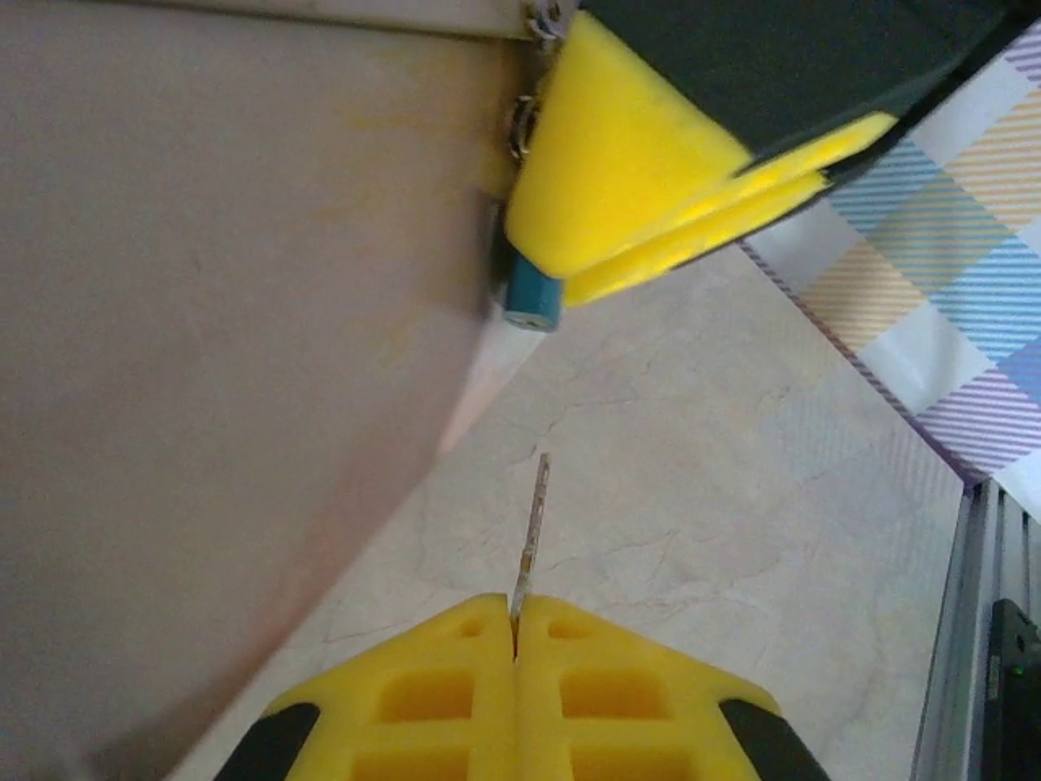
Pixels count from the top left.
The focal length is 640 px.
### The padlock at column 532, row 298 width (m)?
0.010

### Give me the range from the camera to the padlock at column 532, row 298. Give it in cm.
11.6

